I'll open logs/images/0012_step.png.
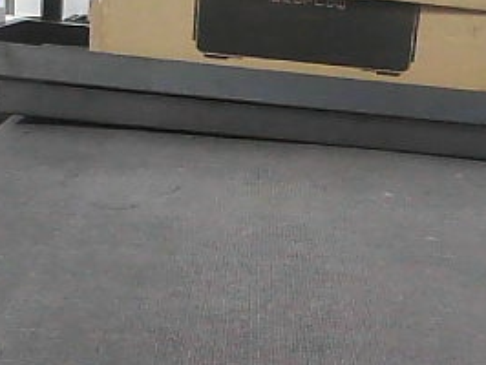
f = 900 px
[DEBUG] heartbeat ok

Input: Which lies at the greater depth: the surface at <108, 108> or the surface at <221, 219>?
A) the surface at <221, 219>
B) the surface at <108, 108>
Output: B)
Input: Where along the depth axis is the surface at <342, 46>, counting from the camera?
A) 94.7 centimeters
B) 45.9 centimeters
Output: A)
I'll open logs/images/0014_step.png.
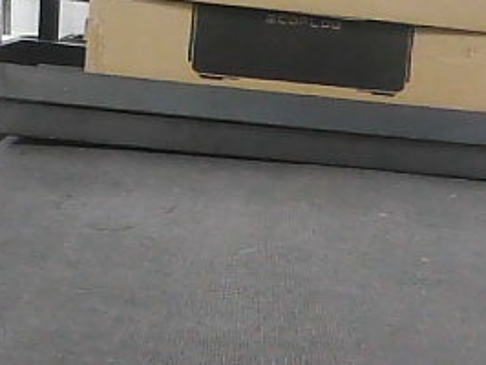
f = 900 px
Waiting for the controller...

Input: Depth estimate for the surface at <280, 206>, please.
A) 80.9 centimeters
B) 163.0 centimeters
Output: A)
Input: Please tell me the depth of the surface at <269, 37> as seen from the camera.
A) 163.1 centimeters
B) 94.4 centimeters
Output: B)
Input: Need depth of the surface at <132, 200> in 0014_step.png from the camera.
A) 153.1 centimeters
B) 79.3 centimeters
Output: B)
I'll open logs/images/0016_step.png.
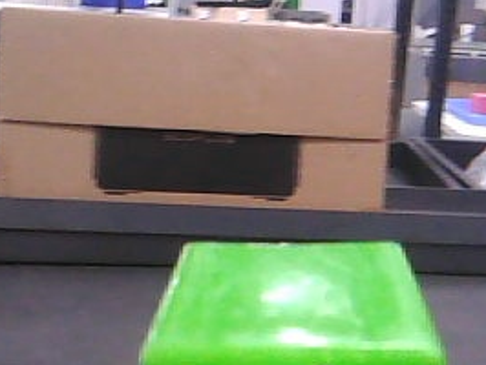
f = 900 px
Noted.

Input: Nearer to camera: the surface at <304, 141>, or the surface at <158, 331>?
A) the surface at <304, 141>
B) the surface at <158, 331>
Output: B)
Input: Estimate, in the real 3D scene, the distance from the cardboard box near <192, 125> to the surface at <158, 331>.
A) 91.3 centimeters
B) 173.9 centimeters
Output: A)
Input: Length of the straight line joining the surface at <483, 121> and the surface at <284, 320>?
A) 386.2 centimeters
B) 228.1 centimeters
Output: B)
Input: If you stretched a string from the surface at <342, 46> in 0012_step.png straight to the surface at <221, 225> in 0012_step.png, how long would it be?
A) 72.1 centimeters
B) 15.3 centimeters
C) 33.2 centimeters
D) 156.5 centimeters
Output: C)
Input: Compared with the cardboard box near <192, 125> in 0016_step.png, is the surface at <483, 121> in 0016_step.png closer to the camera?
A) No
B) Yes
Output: A)
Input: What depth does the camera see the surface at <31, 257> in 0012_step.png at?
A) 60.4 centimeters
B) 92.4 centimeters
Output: A)
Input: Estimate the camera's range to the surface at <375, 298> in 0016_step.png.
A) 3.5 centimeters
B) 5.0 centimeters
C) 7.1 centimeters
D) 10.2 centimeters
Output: D)
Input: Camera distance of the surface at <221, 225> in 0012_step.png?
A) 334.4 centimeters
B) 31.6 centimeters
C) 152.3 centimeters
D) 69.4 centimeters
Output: D)
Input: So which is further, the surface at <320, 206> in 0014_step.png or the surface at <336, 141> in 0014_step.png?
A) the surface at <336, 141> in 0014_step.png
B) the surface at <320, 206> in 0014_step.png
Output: A)
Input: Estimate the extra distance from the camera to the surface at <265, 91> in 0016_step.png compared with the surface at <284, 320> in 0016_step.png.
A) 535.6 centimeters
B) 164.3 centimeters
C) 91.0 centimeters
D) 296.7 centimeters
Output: C)
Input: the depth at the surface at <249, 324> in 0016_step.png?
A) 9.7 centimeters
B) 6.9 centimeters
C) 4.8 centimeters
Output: A)
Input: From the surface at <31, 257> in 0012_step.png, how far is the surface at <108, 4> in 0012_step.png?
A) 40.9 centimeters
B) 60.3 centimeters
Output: A)
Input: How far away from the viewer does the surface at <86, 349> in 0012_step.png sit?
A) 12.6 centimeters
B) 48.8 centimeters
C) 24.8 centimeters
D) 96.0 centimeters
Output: B)
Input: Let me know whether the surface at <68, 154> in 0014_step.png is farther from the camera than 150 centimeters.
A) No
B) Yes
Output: A)
